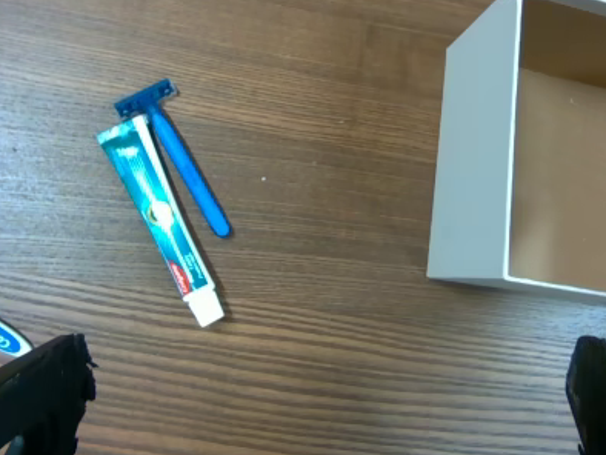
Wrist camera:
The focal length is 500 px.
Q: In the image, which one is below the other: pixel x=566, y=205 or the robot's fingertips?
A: the robot's fingertips
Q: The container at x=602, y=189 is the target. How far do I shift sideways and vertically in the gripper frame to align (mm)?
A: right 223 mm; down 111 mm
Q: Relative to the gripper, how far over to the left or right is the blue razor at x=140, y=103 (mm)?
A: left 128 mm
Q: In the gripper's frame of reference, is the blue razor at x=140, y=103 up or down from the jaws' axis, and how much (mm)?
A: down 27 mm
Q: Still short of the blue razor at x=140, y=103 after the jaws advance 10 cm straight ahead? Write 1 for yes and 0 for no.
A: 1
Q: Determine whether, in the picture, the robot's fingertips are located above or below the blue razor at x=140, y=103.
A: below
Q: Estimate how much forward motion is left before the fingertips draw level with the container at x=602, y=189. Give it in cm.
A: 29 cm
